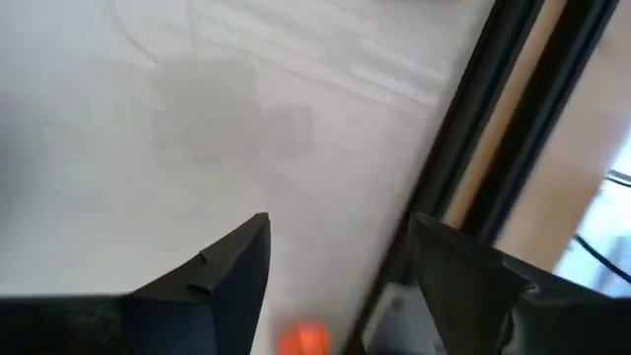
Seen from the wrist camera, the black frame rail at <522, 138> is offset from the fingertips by 14.3 cm right.
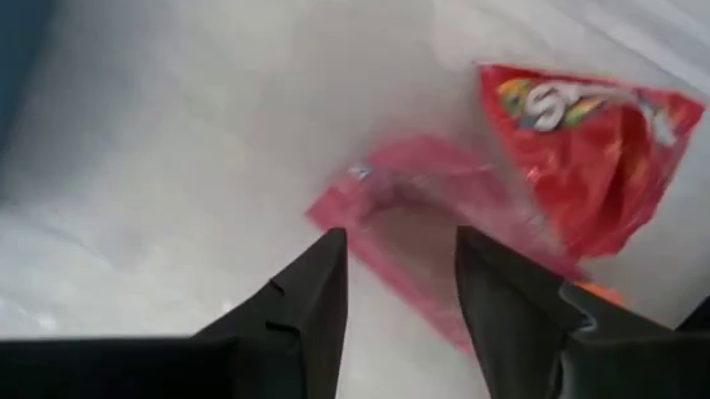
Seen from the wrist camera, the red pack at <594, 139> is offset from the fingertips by 6.0 cm right.
